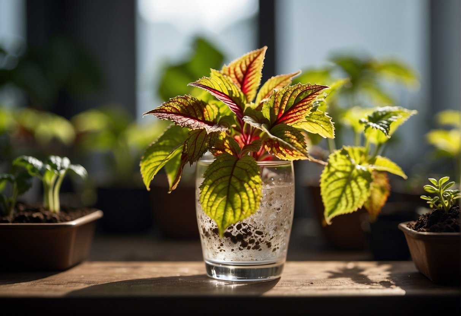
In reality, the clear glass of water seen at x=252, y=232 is 96 millimetres wide.
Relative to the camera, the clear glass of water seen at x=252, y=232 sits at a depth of 572 millimetres.
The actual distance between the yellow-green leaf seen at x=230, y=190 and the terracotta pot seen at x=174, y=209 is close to 337 millimetres.
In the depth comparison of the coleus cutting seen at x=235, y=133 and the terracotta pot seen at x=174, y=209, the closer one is the coleus cutting.
